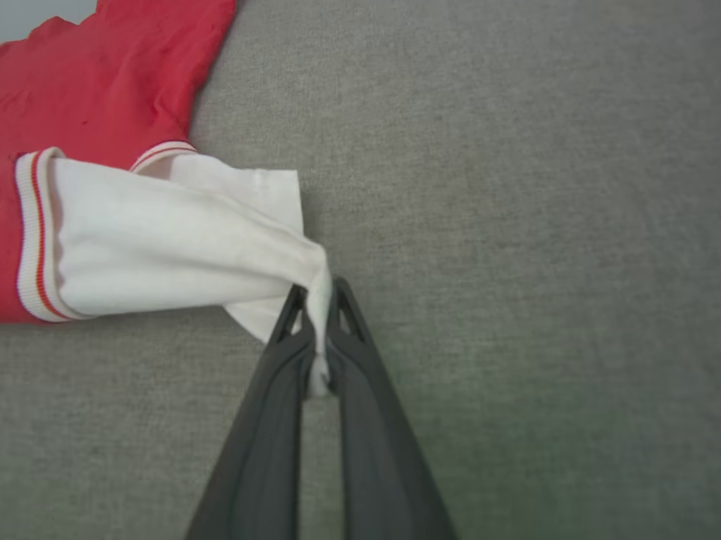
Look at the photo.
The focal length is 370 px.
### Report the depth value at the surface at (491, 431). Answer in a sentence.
It's 11.8 centimetres away.

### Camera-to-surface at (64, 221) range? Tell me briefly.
Around 11.2 centimetres.

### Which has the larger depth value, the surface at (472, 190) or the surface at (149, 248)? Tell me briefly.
Probably the surface at (472, 190).

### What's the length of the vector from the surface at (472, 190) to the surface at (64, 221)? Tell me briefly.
Close to 15.2 centimetres.

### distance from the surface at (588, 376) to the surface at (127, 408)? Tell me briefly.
Straight line: 15.9 centimetres.

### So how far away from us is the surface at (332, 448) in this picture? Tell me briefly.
11.8 centimetres from the camera.

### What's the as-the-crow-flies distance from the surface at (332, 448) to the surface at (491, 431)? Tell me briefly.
Around 5.0 centimetres.

